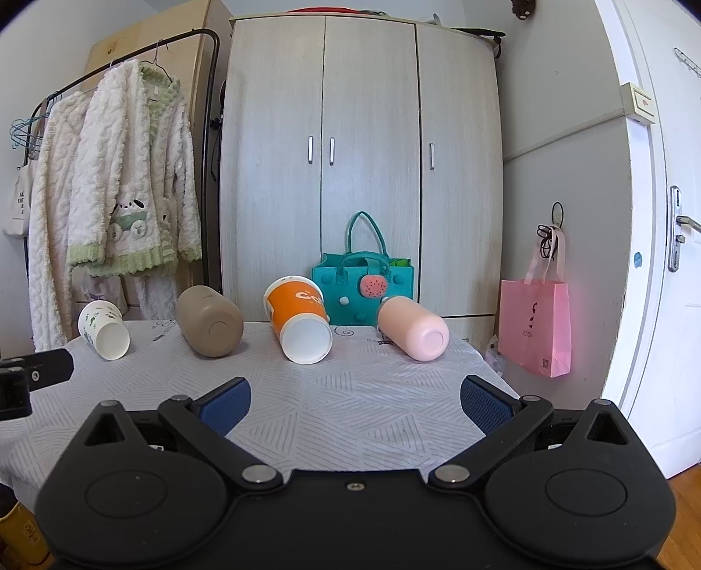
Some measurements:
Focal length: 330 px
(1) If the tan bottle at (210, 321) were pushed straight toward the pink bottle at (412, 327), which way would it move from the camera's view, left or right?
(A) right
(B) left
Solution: A
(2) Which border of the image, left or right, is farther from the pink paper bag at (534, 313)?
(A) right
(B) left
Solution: B
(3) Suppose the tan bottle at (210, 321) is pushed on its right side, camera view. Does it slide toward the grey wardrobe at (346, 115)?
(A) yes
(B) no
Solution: B
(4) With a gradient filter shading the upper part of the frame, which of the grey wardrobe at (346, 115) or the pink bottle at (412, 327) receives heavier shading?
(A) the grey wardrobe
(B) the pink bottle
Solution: A
